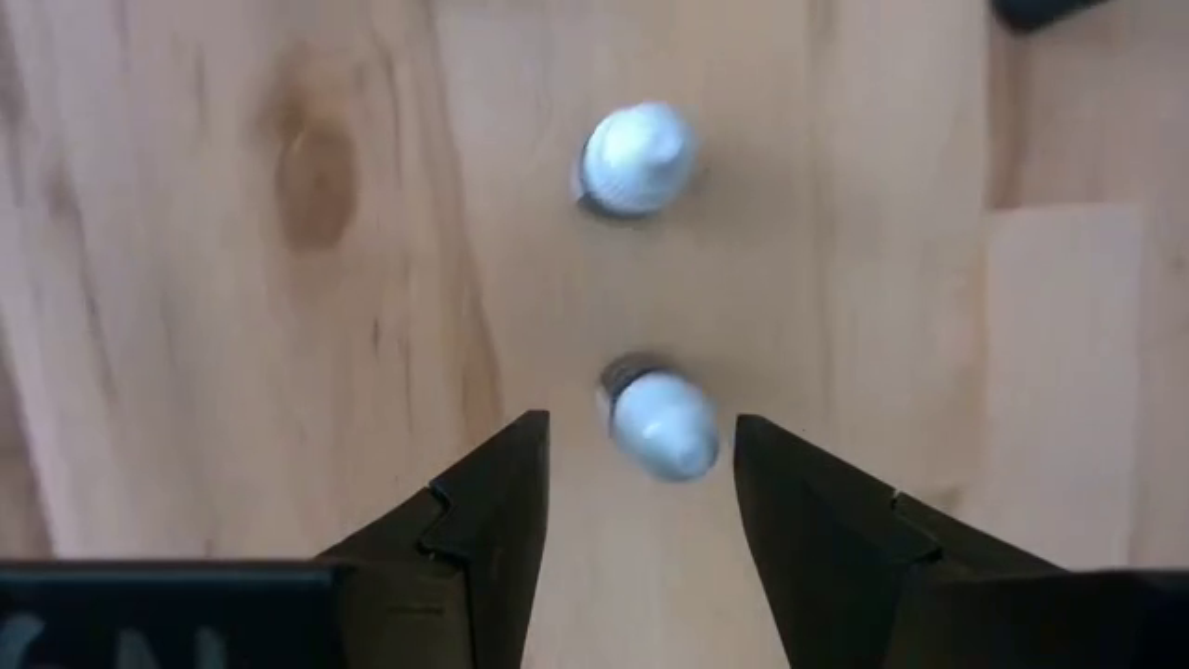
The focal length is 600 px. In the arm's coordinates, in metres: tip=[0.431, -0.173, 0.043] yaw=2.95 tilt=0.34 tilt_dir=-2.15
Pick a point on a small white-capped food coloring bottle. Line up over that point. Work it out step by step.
Small white-capped food coloring bottle: at (660, 419)
Spot straight below the gripper: (654, 444)
Error right in the picture ≈ 0.000 m
Error up in the picture ≈ 0.006 m
Picture right, in the arm's axes = (cos(yaw), sin(yaw)) = (cos(2.95), sin(2.95)) = (-0.982, 0.190)
Picture up, in the arm's axes = (-sin(yaw), cos(yaw)) = (-0.190, -0.982)
Move = error right × picture right + error up × picture up = 0.000 × (-0.982, 0.190) + 0.006 × (-0.190, -0.982) = (-0.001, -0.006) m
New position = tip + move = (0.431, -0.173) + (-0.001, -0.006) = (0.430, -0.179) m
Distance to move = √((-0.001)² + (-0.006)²) = 0.006 m
Already lined up (within 0.02 m)? 0.006 < 0.02, so yes
